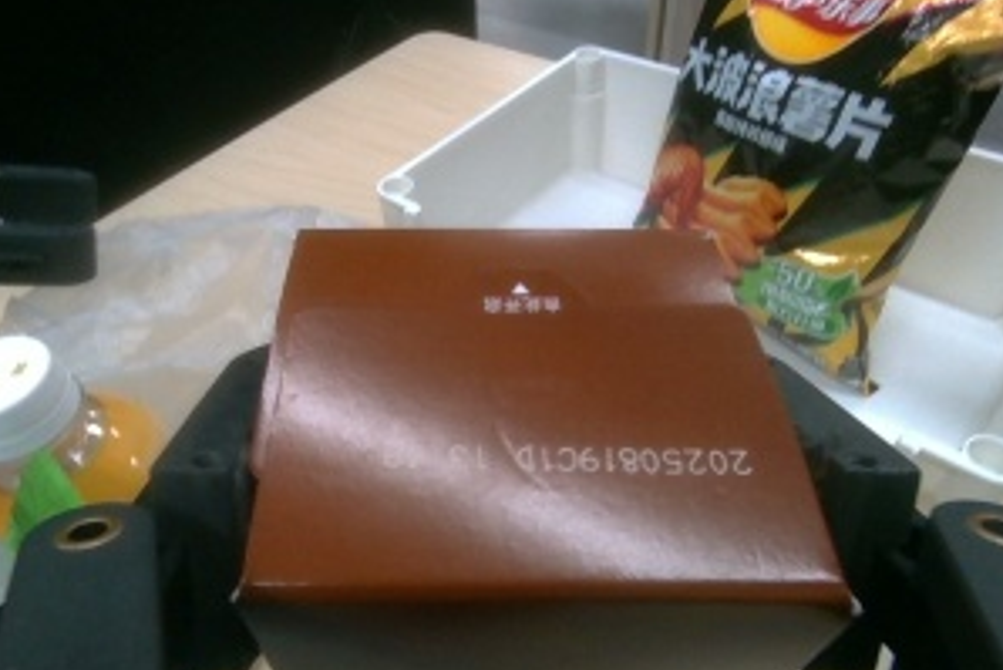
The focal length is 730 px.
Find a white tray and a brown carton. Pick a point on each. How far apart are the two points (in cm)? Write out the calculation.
White tray: at (513, 173), depth ≈ 45.4 cm
Brown carton: at (530, 405), depth ≈ 7.6 cm
Offset in the image plane ≈ 11.8 cm
Depth offset = 45.4 − 7.6 = 37.8 cm
Distance = √(offset in the image plane² + depth offset²) = √(11.8² + 37.8²) = 39.6 cm
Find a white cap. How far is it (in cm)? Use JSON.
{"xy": [8, 398], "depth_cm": 18.0}
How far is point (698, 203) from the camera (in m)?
0.366
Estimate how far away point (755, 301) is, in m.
0.357
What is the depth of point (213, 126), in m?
1.400
